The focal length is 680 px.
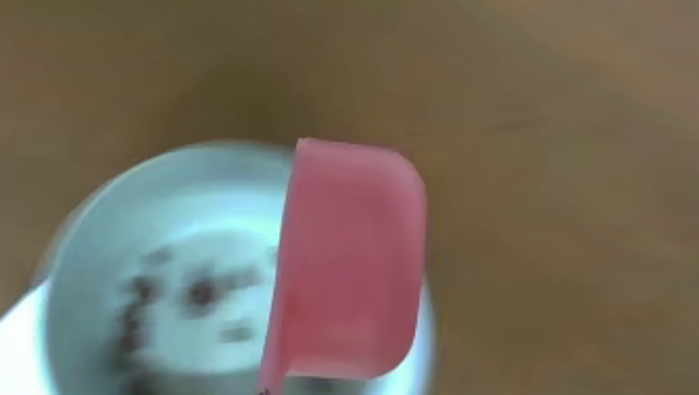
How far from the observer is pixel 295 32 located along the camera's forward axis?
1.203ft

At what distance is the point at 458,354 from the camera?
1.026 ft

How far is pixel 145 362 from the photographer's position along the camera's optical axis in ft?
0.832

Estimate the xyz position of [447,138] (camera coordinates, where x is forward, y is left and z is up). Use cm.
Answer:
(35.2, -4.9, 3.0)

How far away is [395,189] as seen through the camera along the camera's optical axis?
0.123m

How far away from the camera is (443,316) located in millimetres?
318

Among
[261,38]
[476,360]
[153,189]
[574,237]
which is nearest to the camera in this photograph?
[153,189]

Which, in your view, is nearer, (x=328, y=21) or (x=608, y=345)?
(x=608, y=345)

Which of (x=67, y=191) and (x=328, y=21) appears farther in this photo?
(x=328, y=21)

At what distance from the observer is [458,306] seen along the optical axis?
0.321m

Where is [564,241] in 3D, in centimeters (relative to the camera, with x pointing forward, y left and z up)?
(33.9, -10.2, -2.1)

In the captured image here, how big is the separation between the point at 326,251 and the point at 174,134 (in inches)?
9.42

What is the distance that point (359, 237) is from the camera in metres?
0.120

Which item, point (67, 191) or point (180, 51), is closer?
point (67, 191)

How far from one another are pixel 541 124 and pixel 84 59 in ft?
0.794

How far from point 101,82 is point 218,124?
0.219ft

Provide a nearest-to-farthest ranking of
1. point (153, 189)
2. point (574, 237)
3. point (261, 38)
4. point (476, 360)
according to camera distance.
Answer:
point (153, 189) < point (476, 360) < point (574, 237) < point (261, 38)

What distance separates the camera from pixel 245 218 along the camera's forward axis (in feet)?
0.897

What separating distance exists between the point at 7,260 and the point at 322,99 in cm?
17.5

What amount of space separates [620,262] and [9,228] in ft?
0.963

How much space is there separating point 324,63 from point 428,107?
6.0 centimetres

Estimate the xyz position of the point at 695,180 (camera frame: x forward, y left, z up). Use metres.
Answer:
(0.359, -0.172, 0.008)

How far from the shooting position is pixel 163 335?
0.259 metres
